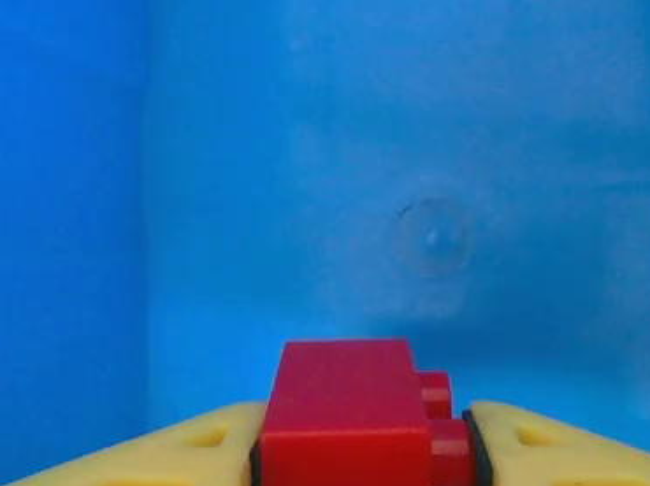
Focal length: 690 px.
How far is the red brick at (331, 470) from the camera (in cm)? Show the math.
True size ≈ 1.9 cm
Edges: (259, 470), (433, 470)
Apparent size = 433 − 259 = 174 px
Distance from the camera = focal length × true size / apparent size = 690 × 1.9 / 174 = 7.5 cm
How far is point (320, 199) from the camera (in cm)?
14.8
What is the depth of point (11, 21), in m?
0.122
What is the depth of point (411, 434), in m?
0.074
